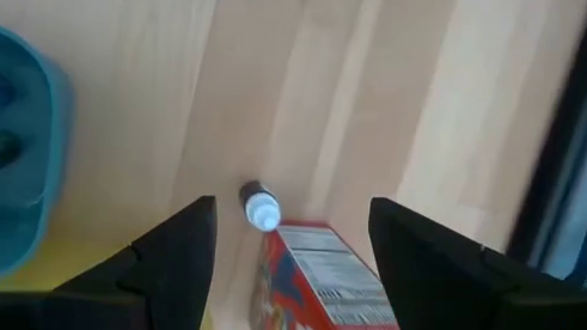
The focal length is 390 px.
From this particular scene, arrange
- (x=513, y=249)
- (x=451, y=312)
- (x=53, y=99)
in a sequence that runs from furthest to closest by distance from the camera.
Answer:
(x=513, y=249) → (x=53, y=99) → (x=451, y=312)

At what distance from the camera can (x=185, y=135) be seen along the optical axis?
21.7 cm

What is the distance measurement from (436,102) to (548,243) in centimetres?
13.0

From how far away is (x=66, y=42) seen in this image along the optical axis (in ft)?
0.622

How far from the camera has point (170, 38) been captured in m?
0.203

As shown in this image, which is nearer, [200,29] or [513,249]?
[200,29]

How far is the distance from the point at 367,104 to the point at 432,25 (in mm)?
62

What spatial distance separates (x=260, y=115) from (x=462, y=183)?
0.482 ft

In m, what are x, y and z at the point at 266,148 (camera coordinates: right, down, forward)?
(-0.017, -0.010, 0.231)

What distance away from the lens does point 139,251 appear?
7.0cm

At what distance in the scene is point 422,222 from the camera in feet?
0.295

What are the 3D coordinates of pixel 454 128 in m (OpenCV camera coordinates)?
(0.104, -0.024, 0.262)

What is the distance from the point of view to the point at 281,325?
0.190 m

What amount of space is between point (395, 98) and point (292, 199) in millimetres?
89

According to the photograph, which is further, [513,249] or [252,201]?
[513,249]

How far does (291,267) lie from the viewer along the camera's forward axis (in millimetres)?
190

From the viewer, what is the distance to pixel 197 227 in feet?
0.272
